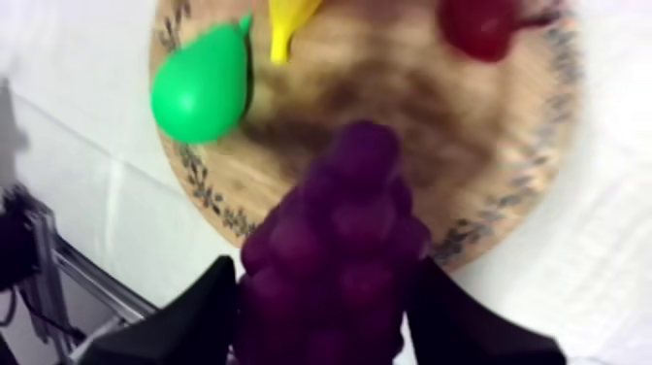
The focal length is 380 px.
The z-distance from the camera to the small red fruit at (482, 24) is 173 millimeters.
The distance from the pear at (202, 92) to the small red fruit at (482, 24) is 164 millimeters.
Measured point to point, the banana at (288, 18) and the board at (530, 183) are 187 millimeters apart.
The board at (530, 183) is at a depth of 225 millimeters.
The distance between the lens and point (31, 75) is 311 millimeters.
